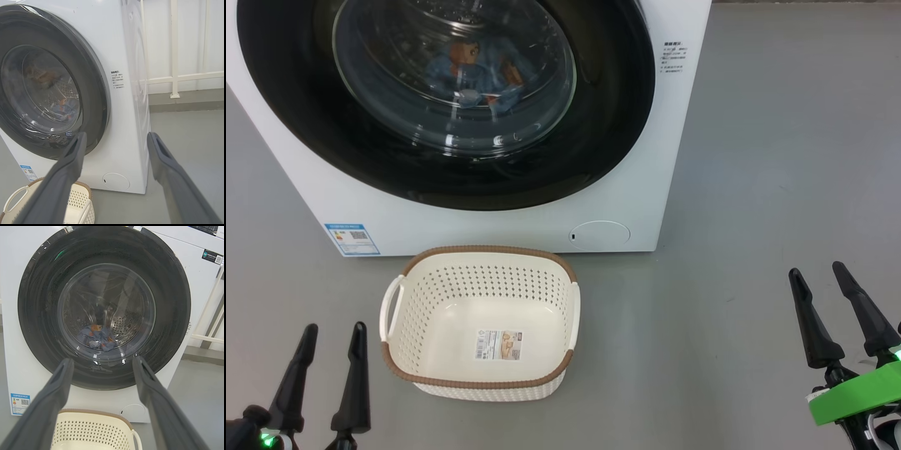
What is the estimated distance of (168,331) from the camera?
44.0cm

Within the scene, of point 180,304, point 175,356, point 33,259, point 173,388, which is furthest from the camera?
point 173,388

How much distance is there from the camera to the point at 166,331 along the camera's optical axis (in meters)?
0.442

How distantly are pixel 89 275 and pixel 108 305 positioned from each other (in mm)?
108

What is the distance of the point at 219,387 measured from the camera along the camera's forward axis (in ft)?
3.480

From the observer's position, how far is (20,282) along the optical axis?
13.49 inches

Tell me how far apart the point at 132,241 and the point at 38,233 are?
213mm

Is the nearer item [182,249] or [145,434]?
[182,249]

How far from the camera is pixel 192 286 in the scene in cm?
42.9

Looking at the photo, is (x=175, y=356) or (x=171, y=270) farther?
(x=175, y=356)

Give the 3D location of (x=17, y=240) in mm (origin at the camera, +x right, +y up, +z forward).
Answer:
(-212, 219, 318)

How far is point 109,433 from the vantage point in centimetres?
51.5

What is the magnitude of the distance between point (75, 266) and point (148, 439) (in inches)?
25.73

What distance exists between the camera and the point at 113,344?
533 mm

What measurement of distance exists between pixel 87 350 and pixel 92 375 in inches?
3.33

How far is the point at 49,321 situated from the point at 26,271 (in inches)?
5.32

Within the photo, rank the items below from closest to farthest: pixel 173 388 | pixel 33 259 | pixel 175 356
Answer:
pixel 33 259 → pixel 175 356 → pixel 173 388

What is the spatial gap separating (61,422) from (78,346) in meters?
0.249

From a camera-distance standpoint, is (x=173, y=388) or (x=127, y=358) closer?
(x=127, y=358)

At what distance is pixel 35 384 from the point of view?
0.485 metres

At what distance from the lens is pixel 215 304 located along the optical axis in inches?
45.80

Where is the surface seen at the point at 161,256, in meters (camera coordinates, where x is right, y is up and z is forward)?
(0.119, 0.195, 0.353)

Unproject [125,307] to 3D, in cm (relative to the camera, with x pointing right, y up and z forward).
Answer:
(4.2, 9.3, 46.4)
